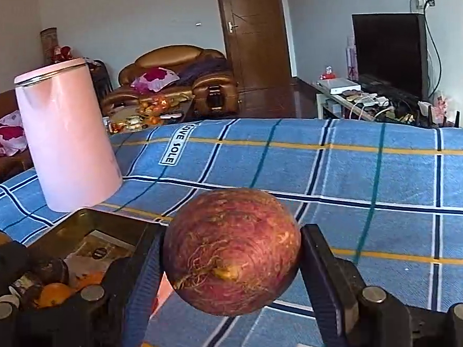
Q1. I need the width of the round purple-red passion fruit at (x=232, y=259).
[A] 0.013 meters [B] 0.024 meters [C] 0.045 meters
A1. [C] 0.045 meters

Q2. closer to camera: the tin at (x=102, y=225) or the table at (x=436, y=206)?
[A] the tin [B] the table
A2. [B] the table

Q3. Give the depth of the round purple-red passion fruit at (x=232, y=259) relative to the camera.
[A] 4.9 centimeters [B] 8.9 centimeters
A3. [B] 8.9 centimeters

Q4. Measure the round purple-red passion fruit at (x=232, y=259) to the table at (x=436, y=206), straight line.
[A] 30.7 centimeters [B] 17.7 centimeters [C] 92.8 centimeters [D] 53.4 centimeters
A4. [A] 30.7 centimeters

